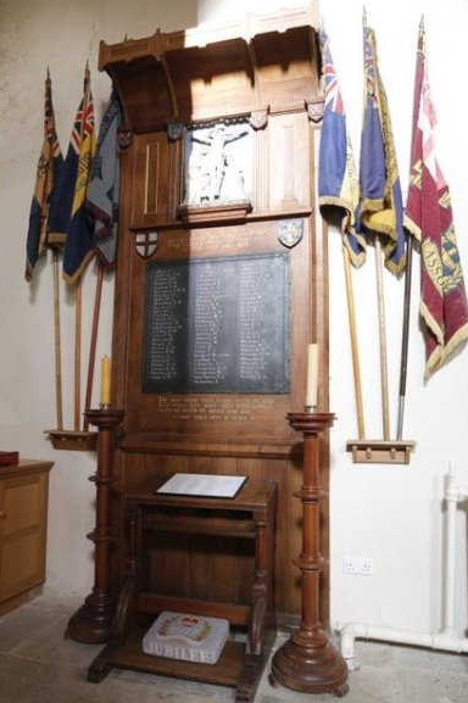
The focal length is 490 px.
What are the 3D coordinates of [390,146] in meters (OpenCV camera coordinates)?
(0.76, -0.99, 2.36)

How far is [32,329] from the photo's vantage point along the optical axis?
2987 millimetres

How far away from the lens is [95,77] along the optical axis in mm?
3081

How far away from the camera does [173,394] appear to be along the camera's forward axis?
253 centimetres

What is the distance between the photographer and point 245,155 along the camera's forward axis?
2.60 metres

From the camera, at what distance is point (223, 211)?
252 centimetres

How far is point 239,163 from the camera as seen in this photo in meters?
2.60

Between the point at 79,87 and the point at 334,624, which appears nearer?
the point at 334,624

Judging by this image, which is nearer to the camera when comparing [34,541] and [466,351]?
[466,351]

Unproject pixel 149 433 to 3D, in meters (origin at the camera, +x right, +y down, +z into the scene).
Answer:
(-0.44, 0.42, 2.54)

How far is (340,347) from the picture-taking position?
94.8 inches

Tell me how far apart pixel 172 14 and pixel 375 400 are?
2.61 m

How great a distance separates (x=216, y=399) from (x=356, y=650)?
127 centimetres

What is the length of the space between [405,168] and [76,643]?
2.70 m

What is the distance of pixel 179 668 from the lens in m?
1.86

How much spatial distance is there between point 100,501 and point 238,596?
78cm

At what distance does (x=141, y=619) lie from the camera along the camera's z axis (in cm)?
222

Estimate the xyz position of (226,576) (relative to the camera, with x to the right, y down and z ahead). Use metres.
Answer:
(-0.04, 1.07, 2.32)

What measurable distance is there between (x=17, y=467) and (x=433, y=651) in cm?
216

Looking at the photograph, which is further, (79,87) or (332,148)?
(79,87)

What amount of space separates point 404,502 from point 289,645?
0.80 m
